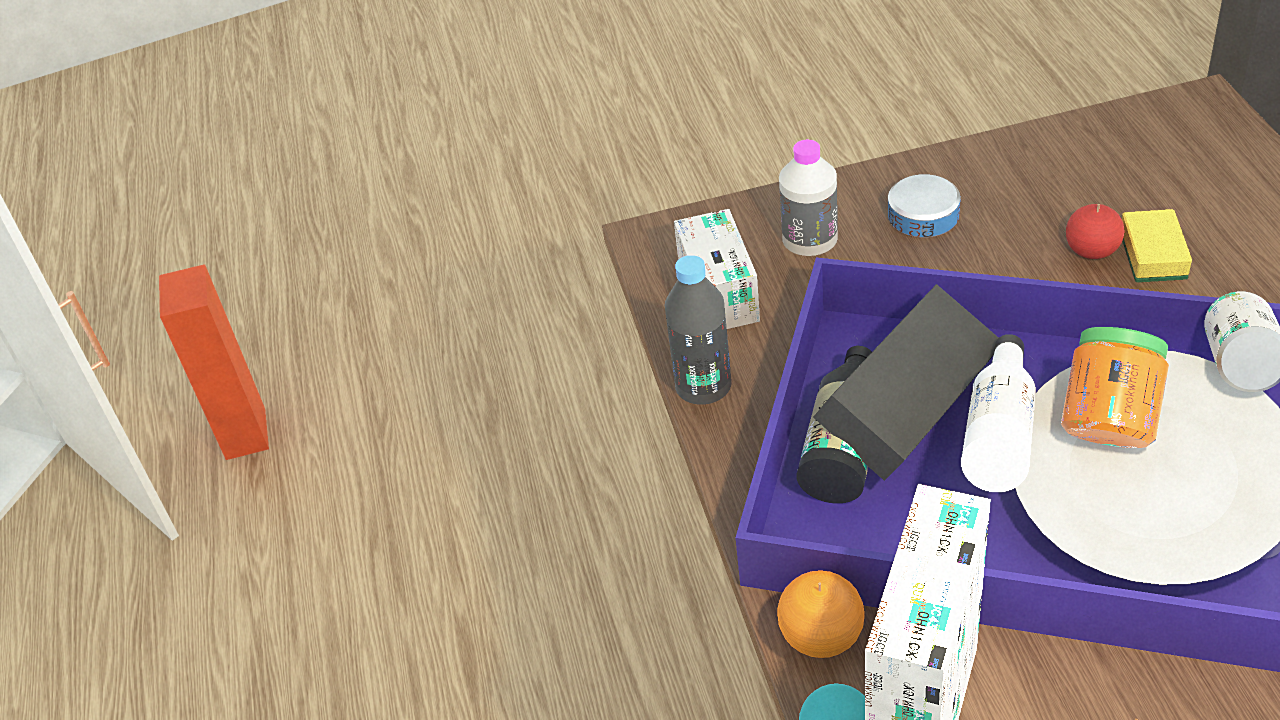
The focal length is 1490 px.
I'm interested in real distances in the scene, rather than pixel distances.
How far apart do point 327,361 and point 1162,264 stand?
66.27 inches

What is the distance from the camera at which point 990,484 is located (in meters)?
1.358

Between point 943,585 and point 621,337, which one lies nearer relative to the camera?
point 943,585

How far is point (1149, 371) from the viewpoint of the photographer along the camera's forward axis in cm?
139.1

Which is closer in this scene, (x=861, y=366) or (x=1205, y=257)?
(x=861, y=366)

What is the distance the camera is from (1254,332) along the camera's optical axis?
1395mm

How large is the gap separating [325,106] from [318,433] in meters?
1.052

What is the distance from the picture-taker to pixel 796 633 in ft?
4.399

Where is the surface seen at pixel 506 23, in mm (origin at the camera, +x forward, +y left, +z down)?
(3638, 326, -823)

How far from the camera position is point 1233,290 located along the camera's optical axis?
1.657 metres

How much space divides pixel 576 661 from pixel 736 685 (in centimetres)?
25.3

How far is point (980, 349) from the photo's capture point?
1542mm

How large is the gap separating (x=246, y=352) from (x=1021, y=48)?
1812mm

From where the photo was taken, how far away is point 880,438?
143.6cm

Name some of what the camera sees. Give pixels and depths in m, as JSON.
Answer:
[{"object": "can", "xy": [1244, 341], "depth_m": 1.400}]

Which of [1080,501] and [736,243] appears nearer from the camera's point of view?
[1080,501]

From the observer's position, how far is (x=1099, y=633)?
1347mm

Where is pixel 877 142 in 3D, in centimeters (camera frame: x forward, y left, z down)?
(315.0, -50.3, -46.0)
